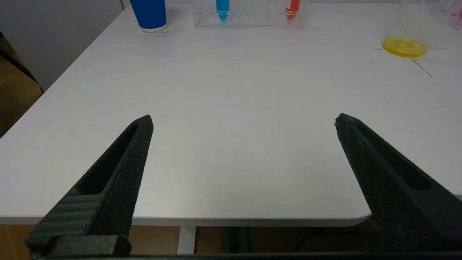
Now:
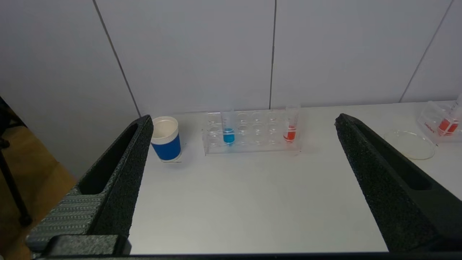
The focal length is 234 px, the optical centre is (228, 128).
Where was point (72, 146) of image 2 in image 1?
[45, 51]
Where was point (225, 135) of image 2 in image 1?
[218, 1]
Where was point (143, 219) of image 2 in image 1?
[117, 69]
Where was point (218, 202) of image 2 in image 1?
[207, 58]
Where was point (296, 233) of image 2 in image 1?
[297, 81]
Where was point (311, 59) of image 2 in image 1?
out of view
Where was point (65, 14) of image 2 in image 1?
out of view
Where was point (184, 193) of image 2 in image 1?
[168, 51]
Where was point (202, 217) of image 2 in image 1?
[187, 68]
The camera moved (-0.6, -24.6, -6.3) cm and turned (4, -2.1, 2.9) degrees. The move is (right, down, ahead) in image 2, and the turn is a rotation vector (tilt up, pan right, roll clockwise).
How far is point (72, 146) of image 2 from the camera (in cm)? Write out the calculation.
Same point in image 1: (45, 51)
Lens distortion: small
With the camera's turn undone = (45, 51) rotated by (-4, 2.1, -2.9) degrees = (59, 79)
Shift in y = 79 - 146 = -67 px
Pixels from centre = 79 - 128 = -49 px
Depth = (focal length * move down - pixels from centre * move ahead) / shift = (234 * (-24.6) - (-49) * (-6.3)) / (-67) = (-5756.4 - 308.7) / (-67) = -6065.1 / (-67) = 90.5 cm
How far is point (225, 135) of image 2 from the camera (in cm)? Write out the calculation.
Same point in image 1: (218, 1)
Lens distortion: small
With the camera's turn undone = (218, 1) rotated by (-4, 2.1, -2.9) degrees = (221, 22)
Shift in y = 22 - 135 = -113 px
Pixels from centre = 22 - 128 = -106 px
Depth = (focal length * move down - pixels from centre * move ahead) / shift = (234 * (-24.6) - (-106) * (-6.3)) / (-113) = (-5756.4 - 667.8) / (-113) = -6424.2 / (-113) = 56.9 cm
